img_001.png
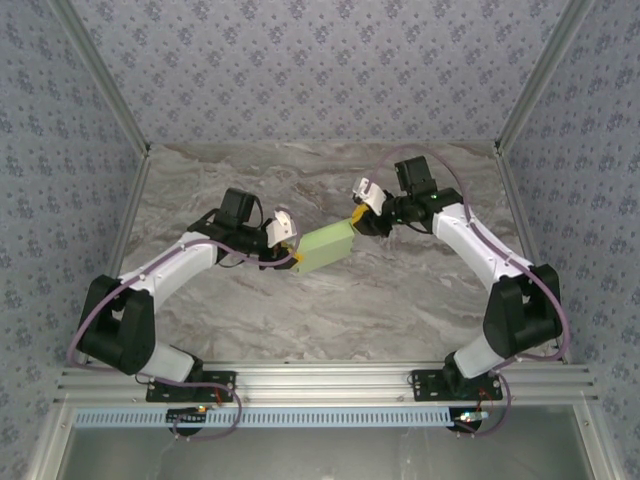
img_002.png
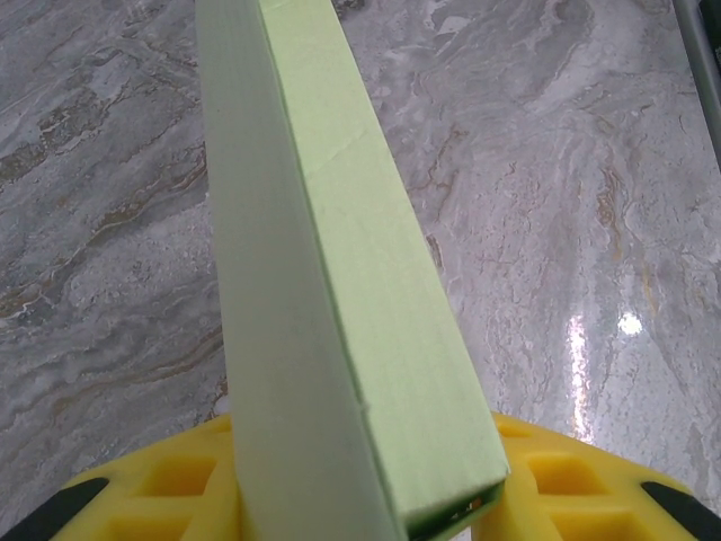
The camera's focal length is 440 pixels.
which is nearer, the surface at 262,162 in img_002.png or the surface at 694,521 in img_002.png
The surface at 694,521 in img_002.png
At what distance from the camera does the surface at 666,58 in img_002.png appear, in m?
Approx. 0.373 m
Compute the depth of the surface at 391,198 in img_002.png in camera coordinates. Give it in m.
Approx. 0.085 m
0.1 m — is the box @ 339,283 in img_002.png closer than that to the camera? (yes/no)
Yes
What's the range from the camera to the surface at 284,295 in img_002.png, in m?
Approx. 0.072 m
